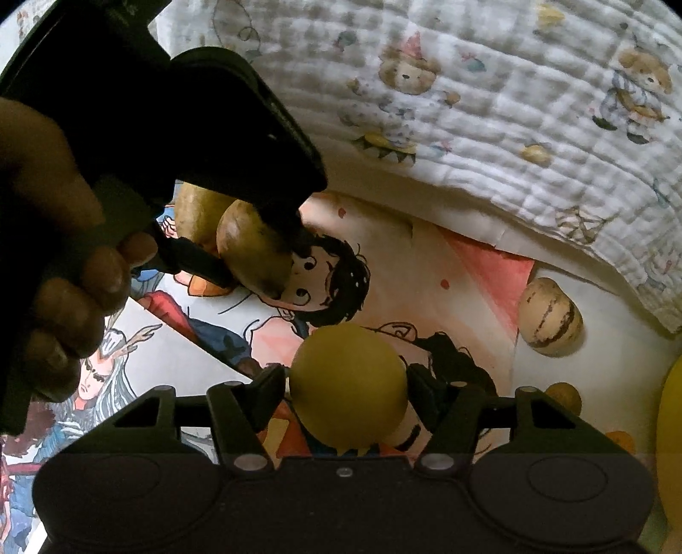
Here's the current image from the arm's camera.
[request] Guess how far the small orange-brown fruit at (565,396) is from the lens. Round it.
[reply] 15 centimetres
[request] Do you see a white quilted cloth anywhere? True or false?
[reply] true
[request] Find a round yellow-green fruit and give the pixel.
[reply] (348,384)
